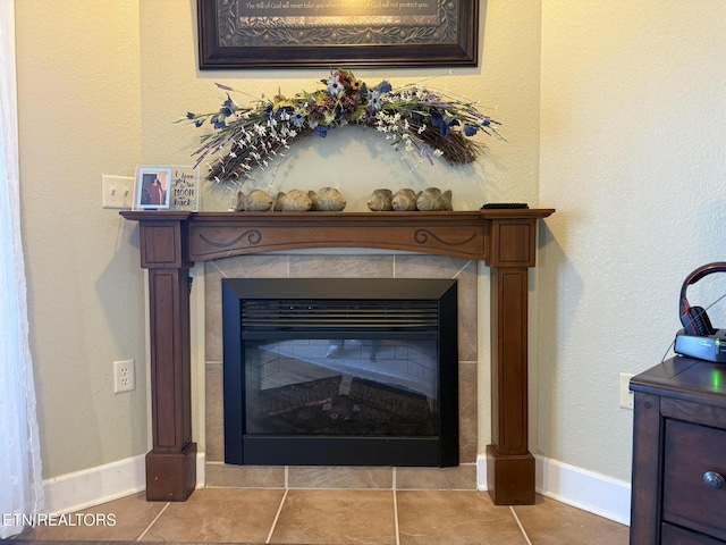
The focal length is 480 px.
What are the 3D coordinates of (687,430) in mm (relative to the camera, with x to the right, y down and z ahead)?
(715, 348, 1046)

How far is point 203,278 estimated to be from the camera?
1976 mm

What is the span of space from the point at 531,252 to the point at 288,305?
0.97 m

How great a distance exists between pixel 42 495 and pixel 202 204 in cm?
119

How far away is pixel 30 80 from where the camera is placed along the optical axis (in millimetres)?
1710

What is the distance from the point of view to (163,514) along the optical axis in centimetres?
178

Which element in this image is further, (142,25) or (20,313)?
(142,25)

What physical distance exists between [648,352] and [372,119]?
51.7 inches

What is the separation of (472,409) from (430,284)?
0.55 m

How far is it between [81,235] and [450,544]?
175cm

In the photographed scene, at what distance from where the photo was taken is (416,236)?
181cm

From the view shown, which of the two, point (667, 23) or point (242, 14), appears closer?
point (667, 23)

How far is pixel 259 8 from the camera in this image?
1907 mm

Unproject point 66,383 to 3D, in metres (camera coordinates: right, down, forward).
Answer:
(-1.14, 0.42, 1.82)

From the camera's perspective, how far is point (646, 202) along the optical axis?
64.7 inches

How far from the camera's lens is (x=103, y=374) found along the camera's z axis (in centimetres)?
189

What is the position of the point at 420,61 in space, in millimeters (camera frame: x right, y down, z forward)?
(229, -840, 1896)

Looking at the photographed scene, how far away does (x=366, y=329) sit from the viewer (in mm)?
1926

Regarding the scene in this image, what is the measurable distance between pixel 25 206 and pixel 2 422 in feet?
2.46

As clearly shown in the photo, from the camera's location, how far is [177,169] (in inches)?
75.5

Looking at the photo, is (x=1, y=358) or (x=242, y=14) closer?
(x=1, y=358)
